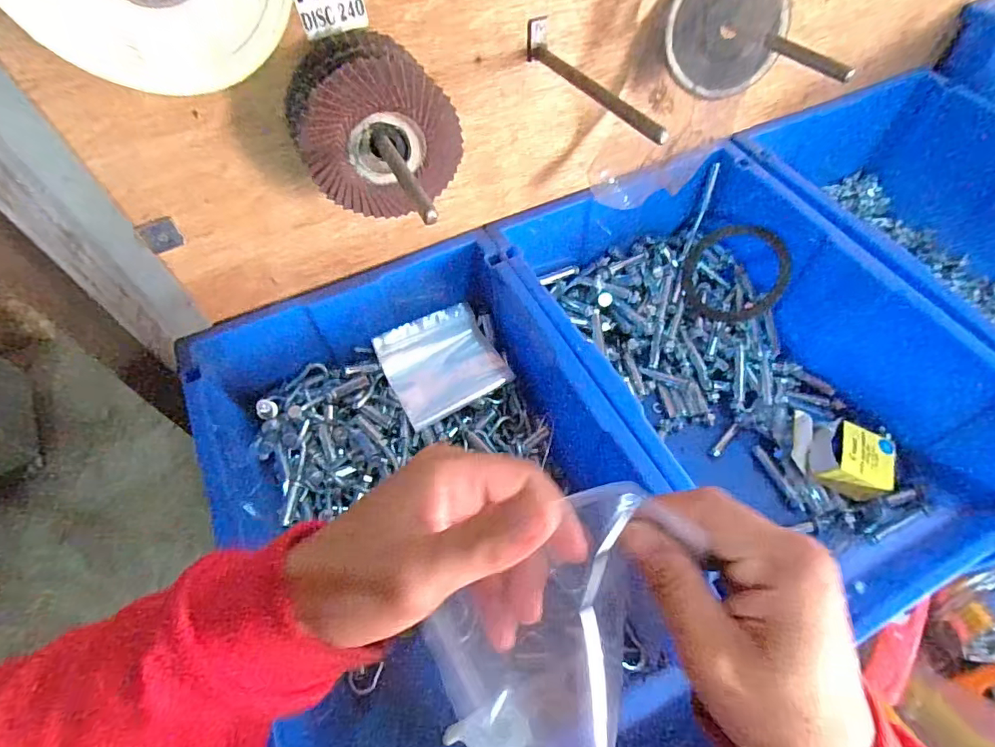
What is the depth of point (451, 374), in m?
0.495
